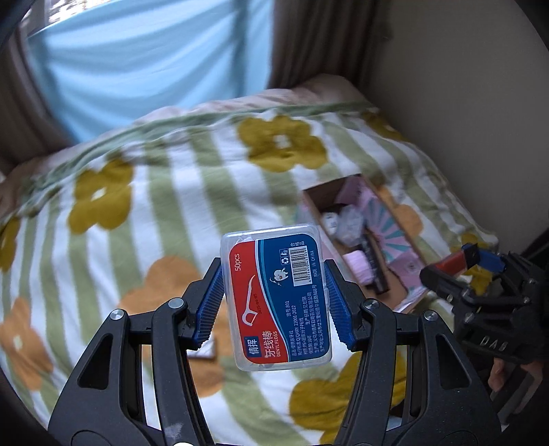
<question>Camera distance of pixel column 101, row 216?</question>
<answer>407 millimetres</answer>
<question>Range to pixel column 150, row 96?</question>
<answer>762 millimetres</answer>
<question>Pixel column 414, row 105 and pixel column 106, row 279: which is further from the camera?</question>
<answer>pixel column 414, row 105</answer>
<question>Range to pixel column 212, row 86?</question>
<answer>895 millimetres</answer>
